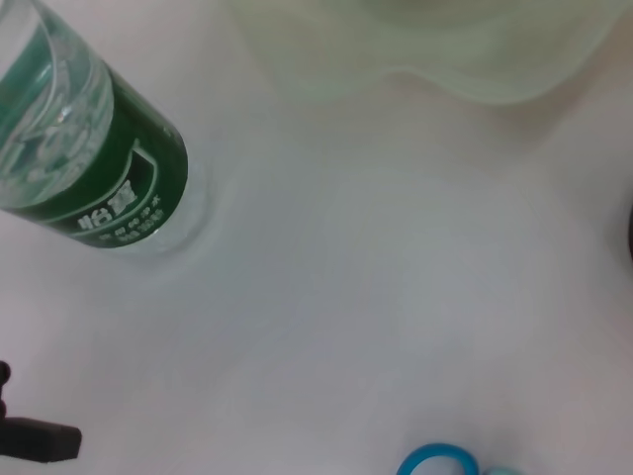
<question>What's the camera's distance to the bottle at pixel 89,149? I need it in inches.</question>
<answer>6.9 in</answer>
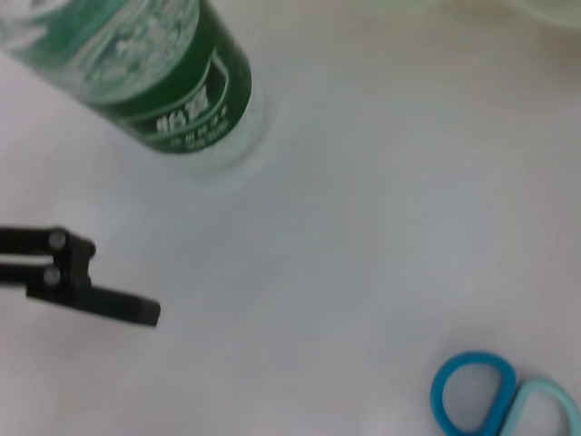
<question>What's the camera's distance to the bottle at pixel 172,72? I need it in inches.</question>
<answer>6.8 in</answer>
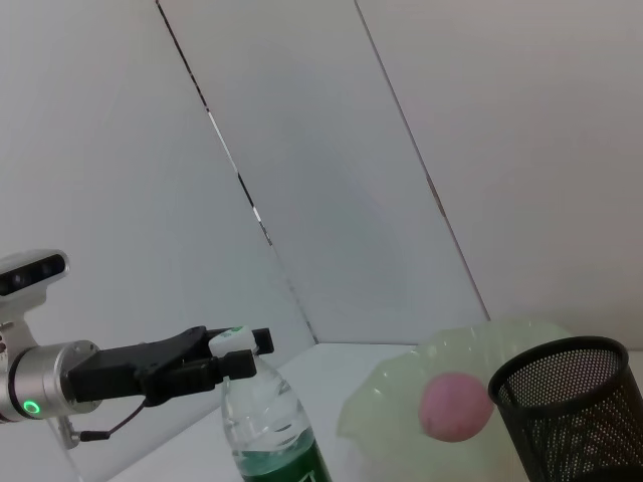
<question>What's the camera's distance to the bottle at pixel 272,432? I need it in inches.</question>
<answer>16.7 in</answer>
